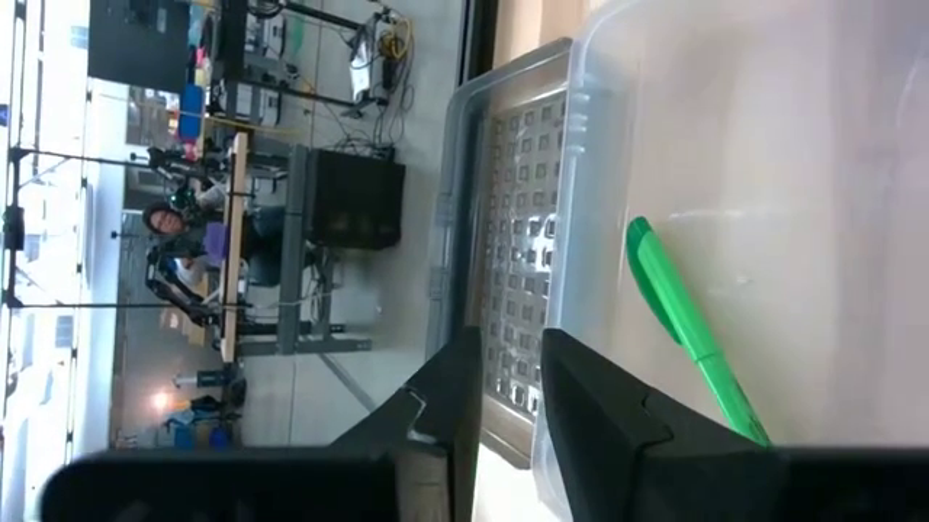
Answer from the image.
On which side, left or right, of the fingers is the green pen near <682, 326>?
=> right
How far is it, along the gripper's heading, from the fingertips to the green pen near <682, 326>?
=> 6.9 cm
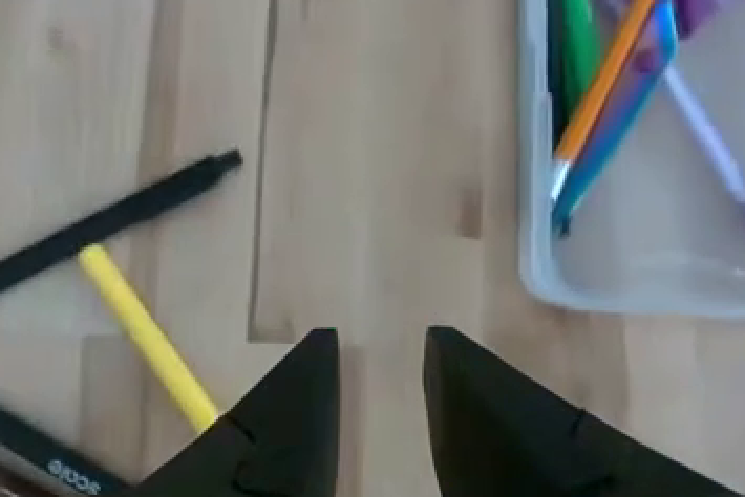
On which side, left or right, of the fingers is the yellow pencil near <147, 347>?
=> left
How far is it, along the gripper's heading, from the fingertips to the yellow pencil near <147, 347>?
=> 11.0 cm
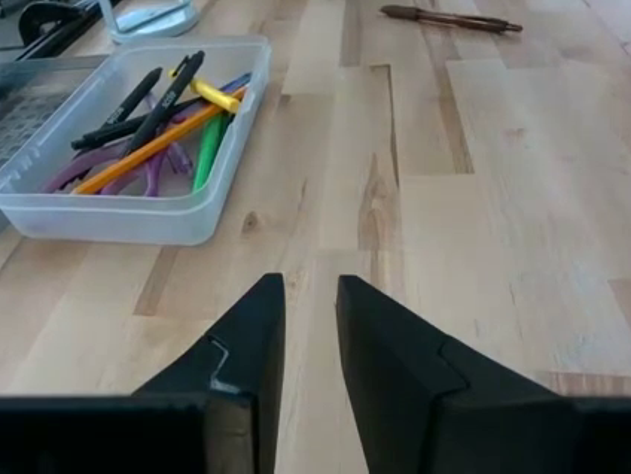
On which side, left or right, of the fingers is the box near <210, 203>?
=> left
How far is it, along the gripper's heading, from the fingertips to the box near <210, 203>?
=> 14.8 cm
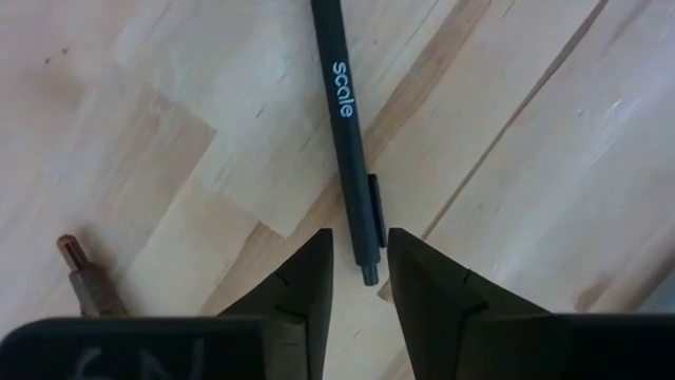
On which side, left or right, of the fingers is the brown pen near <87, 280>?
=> left
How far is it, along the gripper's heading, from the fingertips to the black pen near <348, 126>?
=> 2.3 cm
